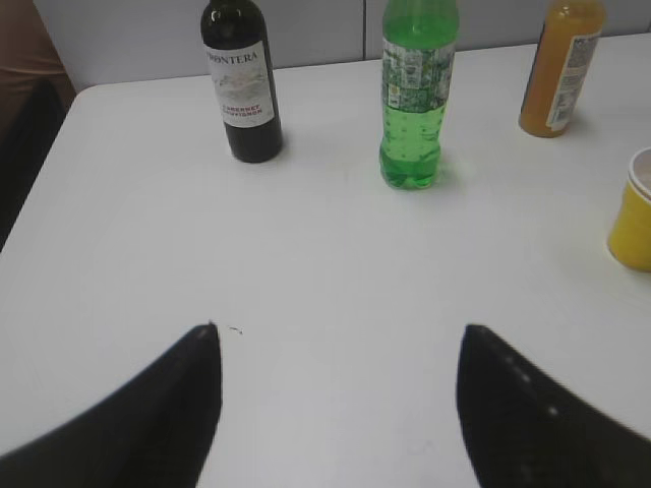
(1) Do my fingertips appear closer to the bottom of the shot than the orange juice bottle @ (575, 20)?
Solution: Yes
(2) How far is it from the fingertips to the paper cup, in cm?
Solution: 36.9 cm
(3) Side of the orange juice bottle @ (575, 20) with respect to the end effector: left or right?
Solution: Right
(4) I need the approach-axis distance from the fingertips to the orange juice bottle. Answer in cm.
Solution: 37.2 cm
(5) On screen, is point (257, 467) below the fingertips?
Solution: Yes
